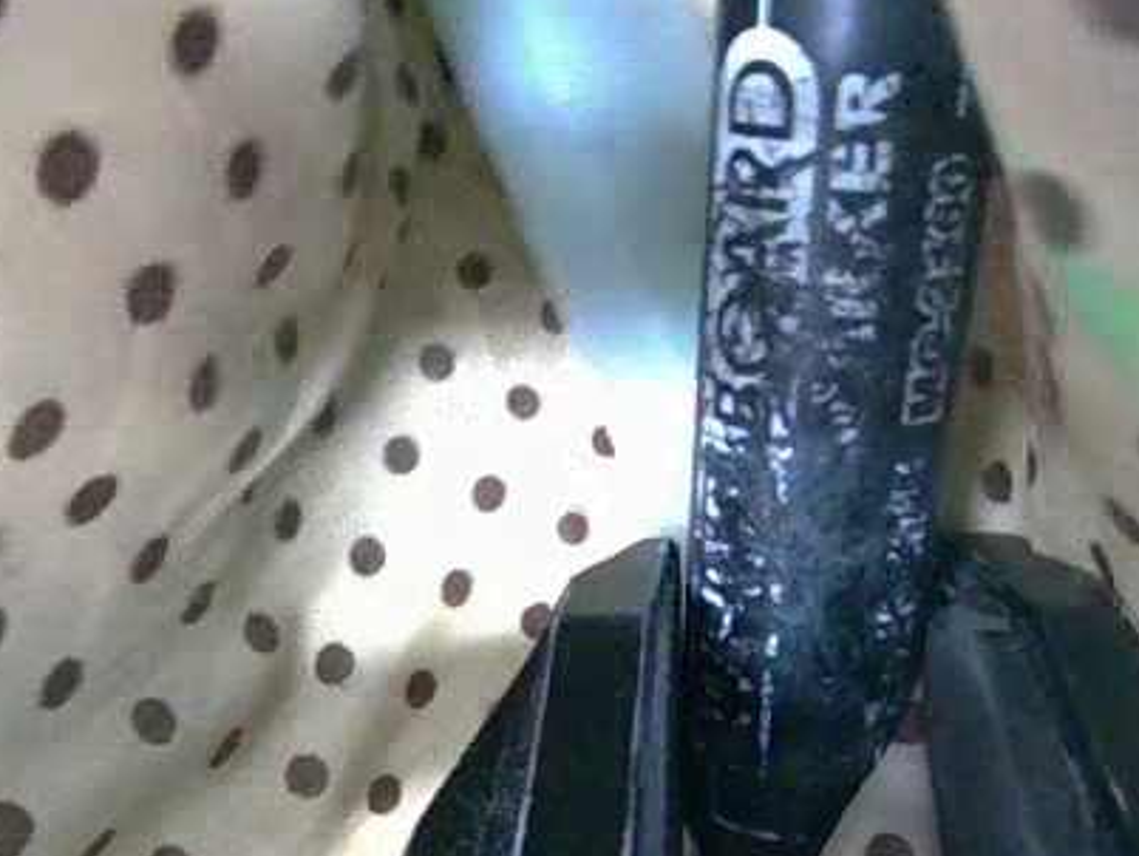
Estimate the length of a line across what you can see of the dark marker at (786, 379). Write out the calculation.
Actual size: about 1.8 cm
Edge pixels: (697, 374), (952, 389)
Size in pixels = sqrt((952 - 697)^2 + (389 - 374)^2) = 255 px
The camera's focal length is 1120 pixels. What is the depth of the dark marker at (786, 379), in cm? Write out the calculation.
Distance from the camera = focal length * actual size / size in pixels = 1120 * 1.8 / 255 = 7.9 cm
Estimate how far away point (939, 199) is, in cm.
7.2
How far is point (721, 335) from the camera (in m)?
0.08
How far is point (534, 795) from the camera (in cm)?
6.8
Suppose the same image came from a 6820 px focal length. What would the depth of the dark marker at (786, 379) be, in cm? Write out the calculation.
Distance from the camera = focal length * actual size / size in pixels = 6820 * 1.8 / 255 = 48.1 cm
